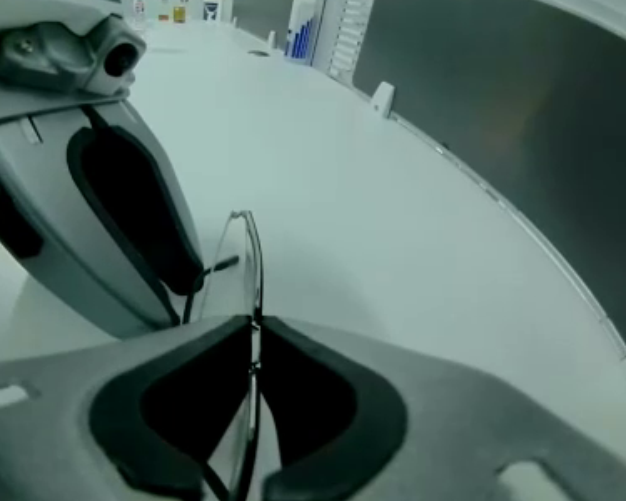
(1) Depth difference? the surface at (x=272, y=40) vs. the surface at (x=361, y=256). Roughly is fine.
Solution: 43 centimetres
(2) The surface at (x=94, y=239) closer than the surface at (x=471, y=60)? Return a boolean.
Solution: true
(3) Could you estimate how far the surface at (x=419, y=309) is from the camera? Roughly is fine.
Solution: 19 centimetres
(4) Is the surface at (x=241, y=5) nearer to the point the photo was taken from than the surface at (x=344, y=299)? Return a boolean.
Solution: false
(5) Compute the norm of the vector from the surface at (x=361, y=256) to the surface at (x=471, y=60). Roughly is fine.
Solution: 33 centimetres
